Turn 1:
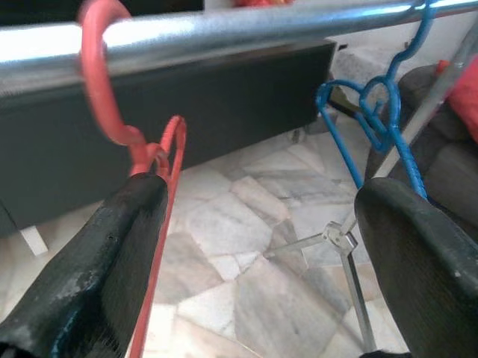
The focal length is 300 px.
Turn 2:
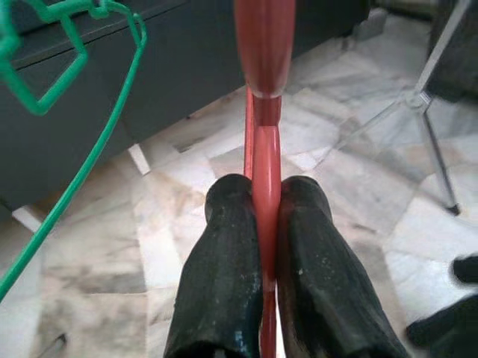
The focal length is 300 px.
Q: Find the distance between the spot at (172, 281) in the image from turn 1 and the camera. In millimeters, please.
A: Roughly 899 millimeters.
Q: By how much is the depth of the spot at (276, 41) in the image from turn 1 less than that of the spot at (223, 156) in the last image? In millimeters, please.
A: 950 millimeters.
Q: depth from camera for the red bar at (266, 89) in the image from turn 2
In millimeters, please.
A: Roughly 76 millimeters.
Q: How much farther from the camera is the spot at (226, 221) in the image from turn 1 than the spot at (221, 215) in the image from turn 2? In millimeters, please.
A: 1013 millimeters.
